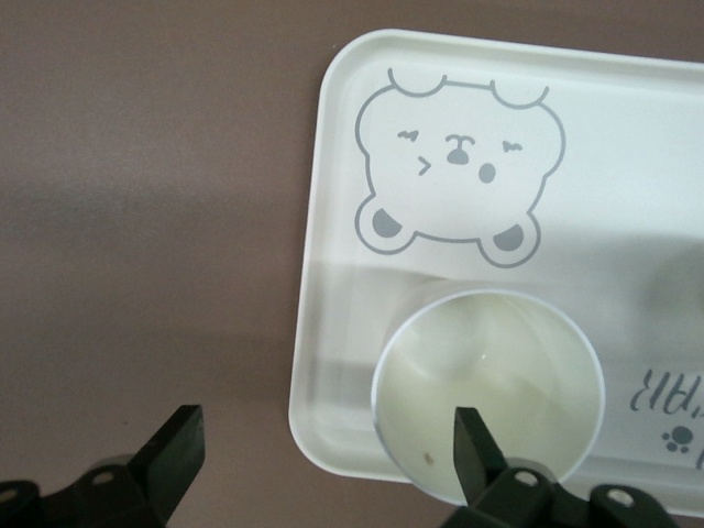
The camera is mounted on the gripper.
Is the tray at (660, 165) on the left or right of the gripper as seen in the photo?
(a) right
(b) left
(a)
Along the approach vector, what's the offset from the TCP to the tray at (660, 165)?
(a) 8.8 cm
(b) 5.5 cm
(b)
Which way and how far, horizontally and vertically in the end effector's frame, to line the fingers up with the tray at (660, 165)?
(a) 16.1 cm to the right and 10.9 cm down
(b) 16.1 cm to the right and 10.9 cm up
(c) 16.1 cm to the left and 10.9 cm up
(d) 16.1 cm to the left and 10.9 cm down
(b)
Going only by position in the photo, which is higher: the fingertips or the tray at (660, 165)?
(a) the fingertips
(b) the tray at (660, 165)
(b)
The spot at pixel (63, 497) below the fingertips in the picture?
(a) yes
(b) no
(a)
